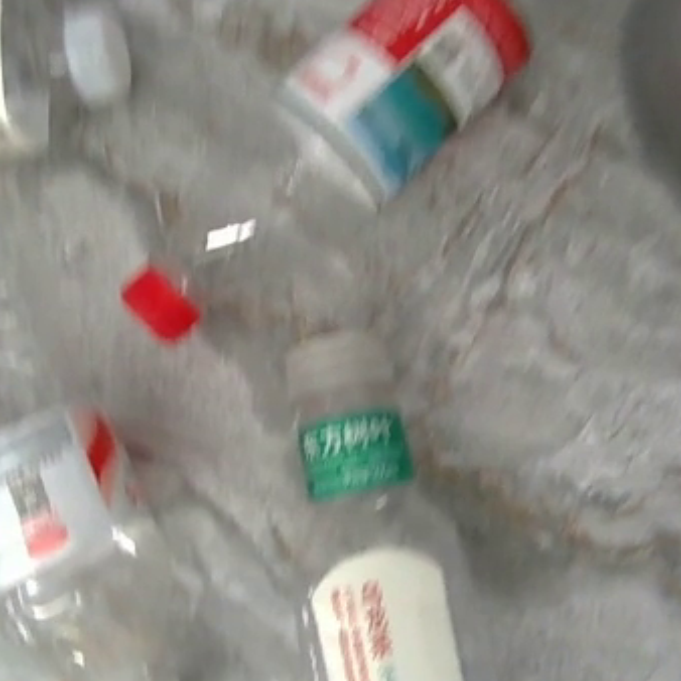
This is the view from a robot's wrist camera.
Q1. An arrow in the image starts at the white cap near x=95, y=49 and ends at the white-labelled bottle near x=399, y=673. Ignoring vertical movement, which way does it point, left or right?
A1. right

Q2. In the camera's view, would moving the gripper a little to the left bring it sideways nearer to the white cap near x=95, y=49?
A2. yes

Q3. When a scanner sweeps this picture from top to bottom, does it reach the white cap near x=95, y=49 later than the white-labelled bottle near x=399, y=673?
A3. no

